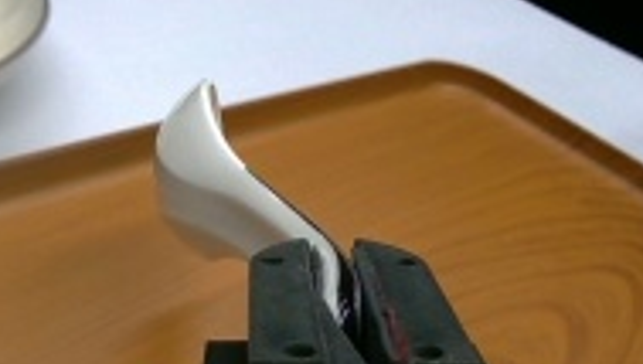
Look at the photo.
1. In this picture, how far from the camera is the spot at <185, 324>? Answer in a sentence.
Seen from the camera, the spot at <185, 324> lies at a depth of 25 cm.
2. The spot at <423, 76> from the spot at <243, 267>, distance? Answer in a sentence.
The estimated distance from the spot at <243, 267> to the spot at <423, 76> is 21 cm.
3. Q: distance between the spot at <28, 335> and the spot at <199, 328>? Answer in a sentence.
The segment joining the spot at <28, 335> and the spot at <199, 328> has a length of 6 cm.
4. Camera-to-spot at <175, 335> range? Answer in a sentence.
The estimated depth of the spot at <175, 335> from the camera is 24 cm.
5. Find the difference in distance from the camera, the spot at <144, 199> versus the spot at <199, 328>. Answer in a sentence.
Depth-wise, the spot at <144, 199> exceeds the spot at <199, 328> by 5 cm.
6. I'd like to know the distance between the spot at <144, 199> and the spot at <175, 335>. Answer in a sentence.
As the crow flies, the spot at <144, 199> to the spot at <175, 335> is 8 cm.
7. Estimate the camera's range to the spot at <28, 335>. Answer in a sentence.
Measured from the camera, the spot at <28, 335> is 22 cm away.
